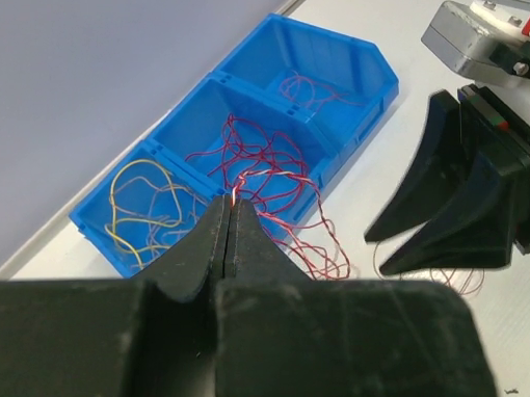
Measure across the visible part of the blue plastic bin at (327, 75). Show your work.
Real size ≈ 24.7 cm
Edges: (254, 31), (379, 118)
Size in the image = √((379 − 254)² + (118 − 31)²) = 152 px
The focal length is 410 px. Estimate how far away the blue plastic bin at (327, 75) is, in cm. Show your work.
Depth = focal length × real size ÷ size in the image = 410 × 24.7 ÷ 152 = 66.6 cm
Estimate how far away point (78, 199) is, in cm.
74.2
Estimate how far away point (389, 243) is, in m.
0.525
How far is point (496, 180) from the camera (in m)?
0.206
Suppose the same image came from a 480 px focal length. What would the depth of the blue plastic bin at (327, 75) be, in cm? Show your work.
Depth = focal length × real size ÷ size in the image = 480 × 24.7 ÷ 152 = 78.0 cm
